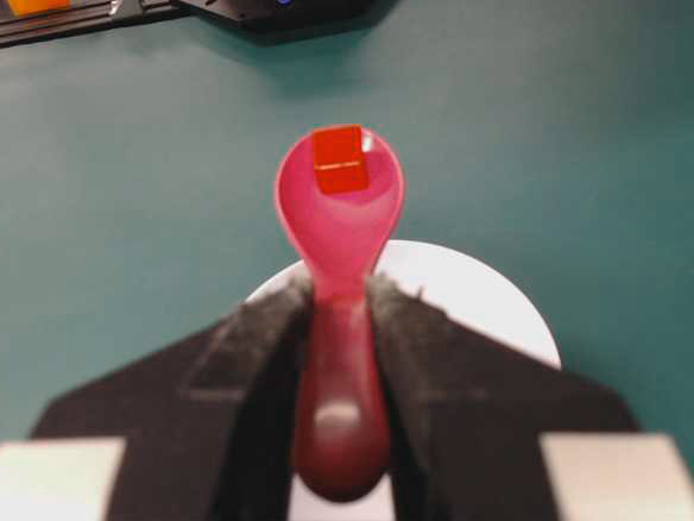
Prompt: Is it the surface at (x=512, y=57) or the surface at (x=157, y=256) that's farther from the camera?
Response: the surface at (x=512, y=57)

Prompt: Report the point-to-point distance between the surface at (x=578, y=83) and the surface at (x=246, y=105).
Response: Looks like 0.242 m.

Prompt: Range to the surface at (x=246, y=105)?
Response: 0.580 m or so.

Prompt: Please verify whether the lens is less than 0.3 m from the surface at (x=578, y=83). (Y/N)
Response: N

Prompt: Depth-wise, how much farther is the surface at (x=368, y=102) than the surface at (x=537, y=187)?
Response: My estimate is 0.077 m.

